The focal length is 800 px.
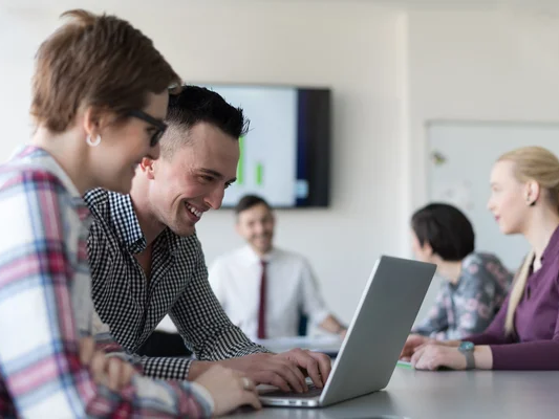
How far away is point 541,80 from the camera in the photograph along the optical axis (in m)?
5.57

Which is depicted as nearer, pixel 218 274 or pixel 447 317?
pixel 447 317

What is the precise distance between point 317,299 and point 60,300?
3.96 meters

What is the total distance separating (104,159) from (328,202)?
4.28 metres

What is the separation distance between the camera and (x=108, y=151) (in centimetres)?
118

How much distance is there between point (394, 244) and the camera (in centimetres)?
549

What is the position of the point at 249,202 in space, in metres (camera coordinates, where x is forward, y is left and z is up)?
(4.80, 0.18, 0.04)

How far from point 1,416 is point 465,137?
15.6 ft

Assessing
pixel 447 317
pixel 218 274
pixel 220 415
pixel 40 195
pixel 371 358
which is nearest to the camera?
pixel 40 195

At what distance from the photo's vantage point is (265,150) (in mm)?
5376

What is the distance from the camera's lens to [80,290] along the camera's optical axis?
1091mm

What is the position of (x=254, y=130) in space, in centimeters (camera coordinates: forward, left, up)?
(536, 17, 53)

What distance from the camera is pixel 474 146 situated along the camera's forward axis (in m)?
5.46

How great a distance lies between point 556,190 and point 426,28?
121 inches

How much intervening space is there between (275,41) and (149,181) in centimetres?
369

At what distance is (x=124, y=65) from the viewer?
3.85 ft

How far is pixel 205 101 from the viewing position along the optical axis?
1.93m

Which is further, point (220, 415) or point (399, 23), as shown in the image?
point (399, 23)

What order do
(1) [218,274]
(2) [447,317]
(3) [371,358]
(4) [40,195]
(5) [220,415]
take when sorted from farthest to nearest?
(1) [218,274] → (2) [447,317] → (3) [371,358] → (5) [220,415] → (4) [40,195]

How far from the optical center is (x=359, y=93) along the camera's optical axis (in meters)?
5.55

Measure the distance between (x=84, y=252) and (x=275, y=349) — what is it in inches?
87.0

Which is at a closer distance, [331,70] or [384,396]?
[384,396]

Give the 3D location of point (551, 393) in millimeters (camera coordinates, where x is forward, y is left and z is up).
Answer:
(1567, -534, -362)
